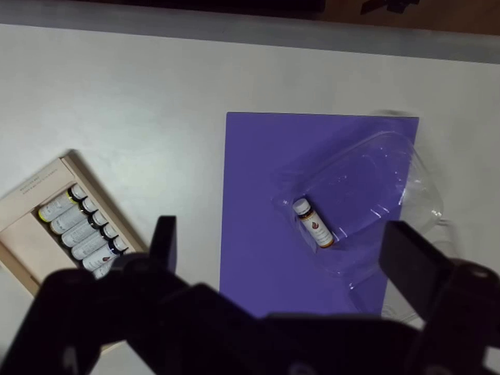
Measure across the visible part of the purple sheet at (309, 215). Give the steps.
True size ~ 31.8 cm
Opposite edges: (222, 213), (440, 219)
Apparent size = sqrt((440 - 222)**2 + (219 - 213)**2) = 218 px
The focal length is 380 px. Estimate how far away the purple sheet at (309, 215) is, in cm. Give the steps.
Depth = focal length * true size / apparent size = 380 * 31.8 / 218 = 55.4 cm
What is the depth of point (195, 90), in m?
0.509
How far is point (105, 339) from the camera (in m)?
0.116
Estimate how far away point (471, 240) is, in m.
0.572
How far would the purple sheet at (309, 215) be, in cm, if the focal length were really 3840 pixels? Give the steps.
Depth = focal length * true size / apparent size = 3840 * 31.8 / 218 = 560.1 cm
